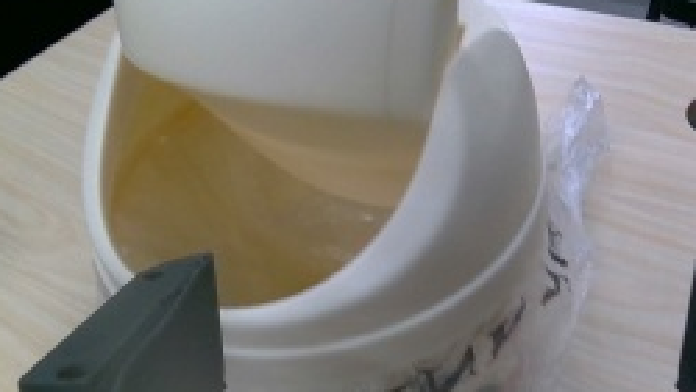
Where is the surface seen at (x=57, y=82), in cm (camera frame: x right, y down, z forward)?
(-24.4, -9.5, 54.1)

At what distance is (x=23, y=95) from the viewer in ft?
1.752

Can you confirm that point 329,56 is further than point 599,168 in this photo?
No

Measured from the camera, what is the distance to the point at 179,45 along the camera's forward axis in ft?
0.460

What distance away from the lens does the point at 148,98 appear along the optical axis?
200 millimetres

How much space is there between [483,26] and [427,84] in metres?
0.032

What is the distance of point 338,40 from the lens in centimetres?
12.5

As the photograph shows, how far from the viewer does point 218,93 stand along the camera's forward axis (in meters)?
0.138

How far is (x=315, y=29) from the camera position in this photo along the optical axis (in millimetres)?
126

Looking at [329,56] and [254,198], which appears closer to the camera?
[329,56]

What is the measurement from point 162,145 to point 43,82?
0.387m

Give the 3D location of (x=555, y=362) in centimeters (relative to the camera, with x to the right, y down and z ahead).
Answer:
(9.4, 7.5, 26.2)

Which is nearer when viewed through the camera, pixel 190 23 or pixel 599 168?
pixel 190 23

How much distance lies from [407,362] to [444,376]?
0.066ft

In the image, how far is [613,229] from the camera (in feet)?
1.009

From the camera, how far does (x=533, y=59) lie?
0.425m

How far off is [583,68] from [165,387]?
0.393 meters
